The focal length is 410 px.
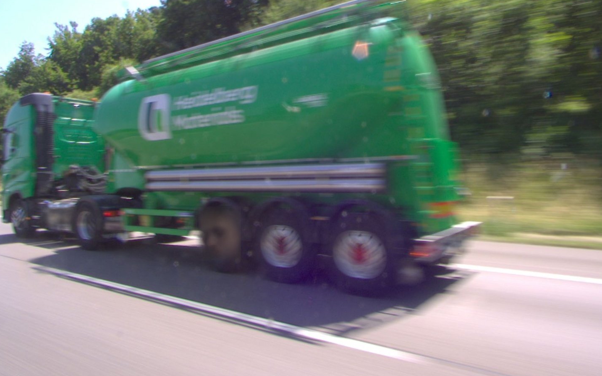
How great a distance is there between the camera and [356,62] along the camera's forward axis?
17.5 feet

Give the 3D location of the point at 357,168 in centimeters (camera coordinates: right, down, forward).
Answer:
(73, -24, 529)

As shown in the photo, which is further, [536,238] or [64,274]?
[536,238]

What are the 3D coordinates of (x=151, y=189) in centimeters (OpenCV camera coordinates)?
(-329, 3, 942)

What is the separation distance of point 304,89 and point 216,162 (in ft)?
7.56

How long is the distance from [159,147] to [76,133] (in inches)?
172

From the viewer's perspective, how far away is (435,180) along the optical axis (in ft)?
15.8

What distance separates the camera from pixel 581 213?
11.1m

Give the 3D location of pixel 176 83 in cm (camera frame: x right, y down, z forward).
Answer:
(-229, -186, 777)

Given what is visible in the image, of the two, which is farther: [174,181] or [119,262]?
[174,181]

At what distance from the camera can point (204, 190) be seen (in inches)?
286

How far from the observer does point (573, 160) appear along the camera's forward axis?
1316 centimetres

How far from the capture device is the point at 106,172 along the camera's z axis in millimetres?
11381

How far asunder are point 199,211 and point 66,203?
4.46 meters

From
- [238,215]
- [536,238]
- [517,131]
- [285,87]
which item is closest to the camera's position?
[285,87]

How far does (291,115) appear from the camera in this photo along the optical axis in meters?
5.90

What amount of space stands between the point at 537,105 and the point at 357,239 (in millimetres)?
15138

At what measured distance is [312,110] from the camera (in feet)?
18.6

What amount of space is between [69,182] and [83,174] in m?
0.77

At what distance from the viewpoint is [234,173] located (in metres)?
6.68

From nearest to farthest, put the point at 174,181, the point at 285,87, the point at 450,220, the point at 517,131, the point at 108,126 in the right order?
the point at 450,220
the point at 285,87
the point at 174,181
the point at 108,126
the point at 517,131

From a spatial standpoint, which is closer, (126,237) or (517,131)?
(126,237)

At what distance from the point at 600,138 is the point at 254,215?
485 inches
